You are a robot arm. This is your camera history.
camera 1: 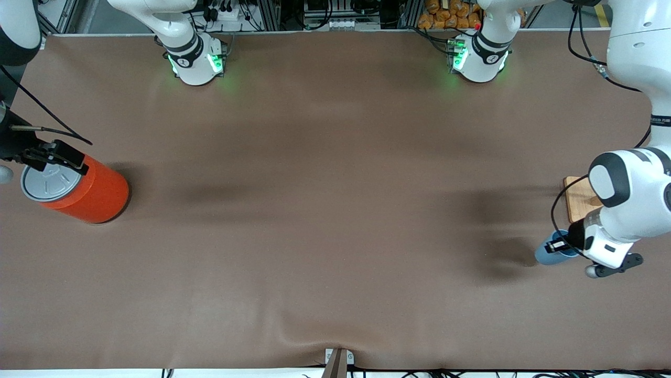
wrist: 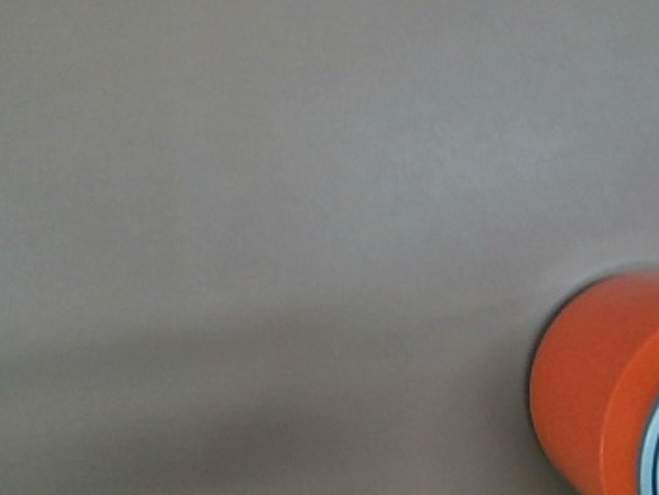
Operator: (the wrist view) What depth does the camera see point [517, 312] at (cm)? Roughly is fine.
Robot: 55
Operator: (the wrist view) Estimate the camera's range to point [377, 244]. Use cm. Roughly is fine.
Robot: 56
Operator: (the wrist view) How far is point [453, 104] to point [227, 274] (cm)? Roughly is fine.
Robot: 22
